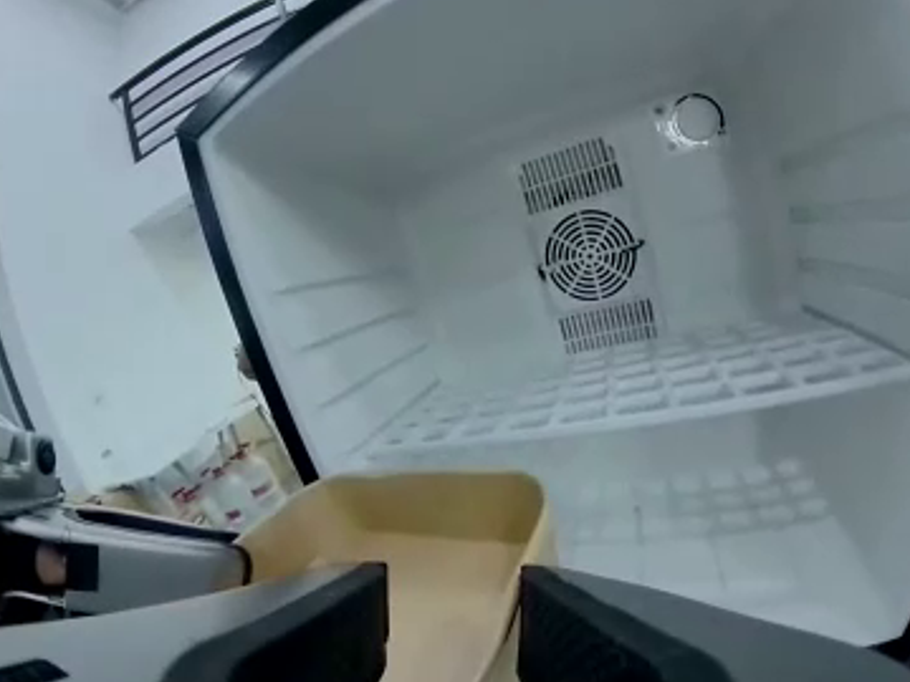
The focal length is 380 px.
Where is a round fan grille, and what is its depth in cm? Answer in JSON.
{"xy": [590, 253], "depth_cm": 31.6}
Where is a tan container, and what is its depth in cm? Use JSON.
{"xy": [456, 536], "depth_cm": 17.6}
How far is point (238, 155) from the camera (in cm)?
20.6
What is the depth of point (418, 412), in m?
0.339
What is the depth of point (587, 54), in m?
0.213
